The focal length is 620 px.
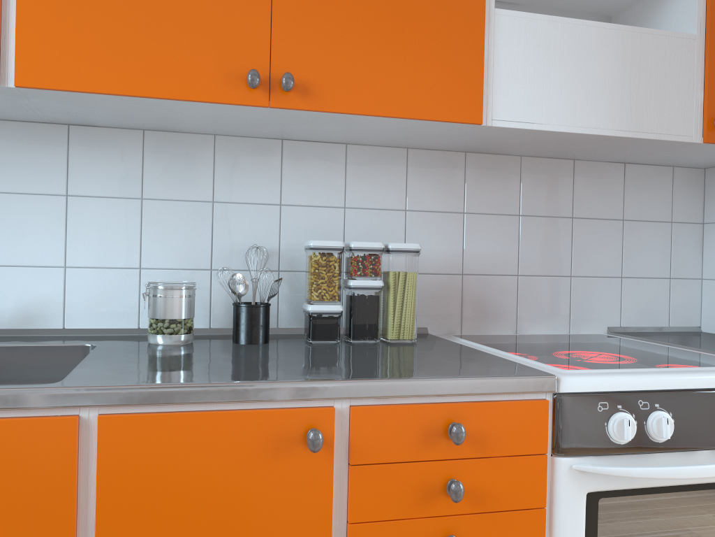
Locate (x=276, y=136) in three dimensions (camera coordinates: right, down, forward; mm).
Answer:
(-172, -345, 1713)

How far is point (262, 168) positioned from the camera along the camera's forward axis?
1.73 meters

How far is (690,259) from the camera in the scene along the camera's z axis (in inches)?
81.7

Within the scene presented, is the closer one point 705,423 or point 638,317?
point 705,423

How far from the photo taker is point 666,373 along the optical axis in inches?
50.4

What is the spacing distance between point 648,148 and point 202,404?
1430 millimetres

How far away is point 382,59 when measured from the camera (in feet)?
4.71

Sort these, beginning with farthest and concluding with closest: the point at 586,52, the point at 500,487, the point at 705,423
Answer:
1. the point at 586,52
2. the point at 705,423
3. the point at 500,487

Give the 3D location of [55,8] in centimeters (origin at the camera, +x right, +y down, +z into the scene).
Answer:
(-58, -52, 127)

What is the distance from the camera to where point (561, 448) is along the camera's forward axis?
3.96 ft

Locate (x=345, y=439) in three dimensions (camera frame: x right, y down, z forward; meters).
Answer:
(0.01, 0.32, 1.11)

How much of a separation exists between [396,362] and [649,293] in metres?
1.17

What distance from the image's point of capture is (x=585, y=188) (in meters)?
1.98

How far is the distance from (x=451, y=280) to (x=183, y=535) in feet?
3.62

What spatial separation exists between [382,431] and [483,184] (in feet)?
3.32

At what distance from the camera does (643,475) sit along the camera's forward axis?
1200mm

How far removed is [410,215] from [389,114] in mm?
456

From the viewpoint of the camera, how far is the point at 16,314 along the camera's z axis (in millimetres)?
1587

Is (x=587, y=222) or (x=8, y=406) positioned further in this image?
(x=587, y=222)

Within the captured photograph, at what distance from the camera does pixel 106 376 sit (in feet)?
3.56

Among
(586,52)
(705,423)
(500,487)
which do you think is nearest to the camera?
(500,487)

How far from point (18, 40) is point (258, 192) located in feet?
2.25

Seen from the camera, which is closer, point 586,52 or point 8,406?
point 8,406
